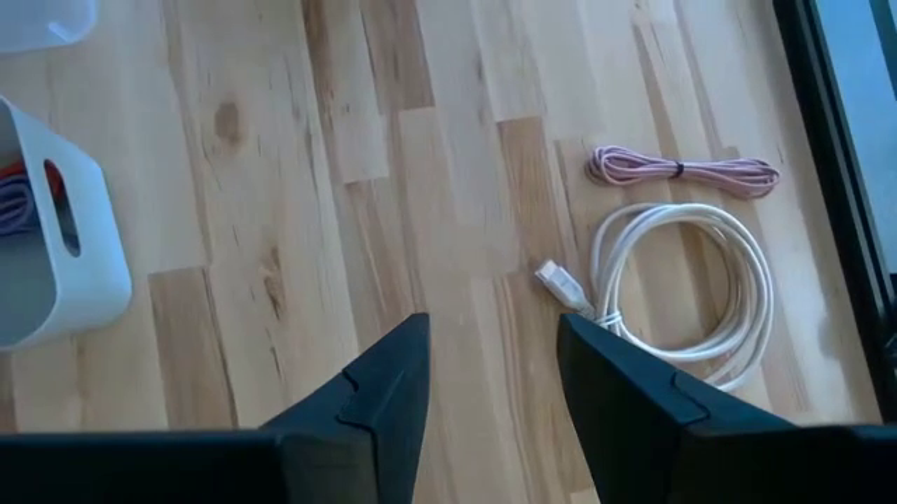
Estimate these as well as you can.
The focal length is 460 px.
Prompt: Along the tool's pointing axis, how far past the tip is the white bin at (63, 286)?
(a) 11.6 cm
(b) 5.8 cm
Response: (a)

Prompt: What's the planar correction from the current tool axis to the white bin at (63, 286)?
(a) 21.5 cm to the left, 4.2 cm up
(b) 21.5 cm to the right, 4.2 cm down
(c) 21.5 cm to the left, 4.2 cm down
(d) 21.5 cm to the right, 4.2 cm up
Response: (c)

